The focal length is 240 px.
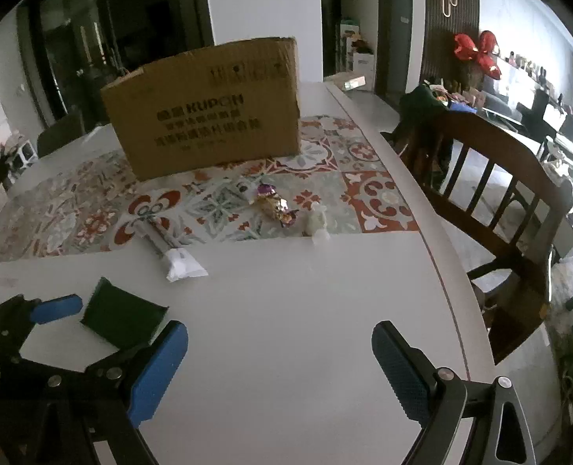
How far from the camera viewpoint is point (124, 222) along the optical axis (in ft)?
0.807

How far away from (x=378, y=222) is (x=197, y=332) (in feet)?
0.615

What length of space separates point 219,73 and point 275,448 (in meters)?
0.325

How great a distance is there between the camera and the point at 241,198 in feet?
0.836

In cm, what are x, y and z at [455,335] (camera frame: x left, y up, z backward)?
(-13.4, -7.7, -14.3)

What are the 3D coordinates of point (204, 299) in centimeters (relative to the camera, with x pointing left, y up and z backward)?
(6.4, -5.2, -17.7)

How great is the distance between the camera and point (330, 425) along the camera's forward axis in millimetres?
113

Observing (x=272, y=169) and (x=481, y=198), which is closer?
(x=272, y=169)

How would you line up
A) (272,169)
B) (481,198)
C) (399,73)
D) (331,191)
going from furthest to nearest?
(399,73) → (481,198) → (272,169) → (331,191)

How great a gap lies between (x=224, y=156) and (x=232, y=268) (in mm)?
166

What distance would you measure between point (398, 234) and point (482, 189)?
0.970 feet

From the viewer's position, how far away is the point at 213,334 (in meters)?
0.158

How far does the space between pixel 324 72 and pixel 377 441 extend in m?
4.152

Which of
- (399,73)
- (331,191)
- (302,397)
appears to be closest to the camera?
(302,397)

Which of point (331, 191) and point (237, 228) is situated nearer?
point (237, 228)

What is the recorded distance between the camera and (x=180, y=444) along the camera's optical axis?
0.102 m

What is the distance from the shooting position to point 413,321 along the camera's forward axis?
0.156 metres

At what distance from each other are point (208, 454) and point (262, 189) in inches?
9.15

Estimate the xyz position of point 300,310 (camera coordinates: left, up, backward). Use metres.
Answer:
(-0.011, -0.056, -0.169)

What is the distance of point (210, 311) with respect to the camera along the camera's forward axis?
170 millimetres

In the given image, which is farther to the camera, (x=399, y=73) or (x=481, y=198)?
(x=399, y=73)

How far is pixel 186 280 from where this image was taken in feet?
0.621

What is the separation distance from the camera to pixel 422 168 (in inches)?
16.66
